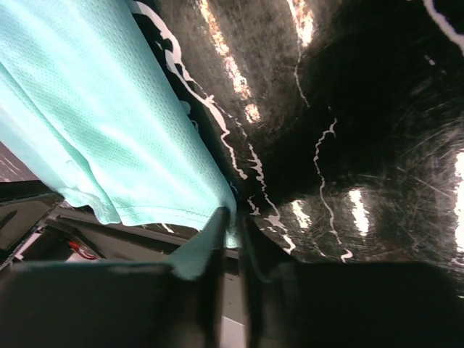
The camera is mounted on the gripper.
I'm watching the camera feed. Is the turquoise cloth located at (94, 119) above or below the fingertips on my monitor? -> Above
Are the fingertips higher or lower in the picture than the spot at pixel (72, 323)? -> Higher
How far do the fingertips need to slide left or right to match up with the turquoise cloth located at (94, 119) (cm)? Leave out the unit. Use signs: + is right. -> -6.9
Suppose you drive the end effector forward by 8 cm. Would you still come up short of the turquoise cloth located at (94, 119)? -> No
